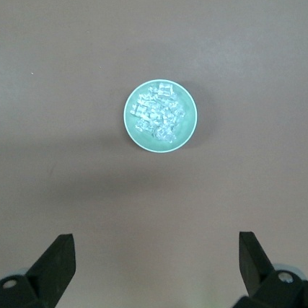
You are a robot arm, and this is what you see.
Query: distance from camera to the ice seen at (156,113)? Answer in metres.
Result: approximately 0.543 m
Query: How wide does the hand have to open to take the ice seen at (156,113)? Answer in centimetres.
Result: approximately 9.3 cm
